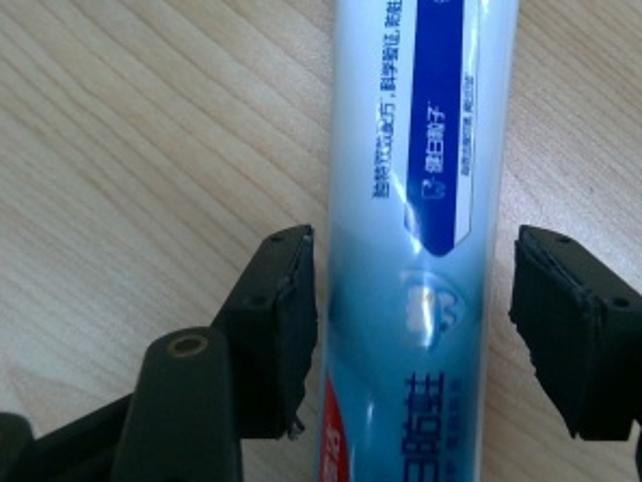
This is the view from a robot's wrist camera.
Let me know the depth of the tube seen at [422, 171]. The tube seen at [422, 171] sits about 10 cm away.
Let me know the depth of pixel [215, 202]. Pixel [215, 202] sits about 14 cm away.
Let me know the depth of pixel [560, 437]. Pixel [560, 437] sits about 12 cm away.
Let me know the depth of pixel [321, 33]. Pixel [321, 33] sits about 13 cm away.
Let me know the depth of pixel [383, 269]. Pixel [383, 269] sits about 10 cm away.
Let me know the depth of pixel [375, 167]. Pixel [375, 167] sits about 10 cm away.
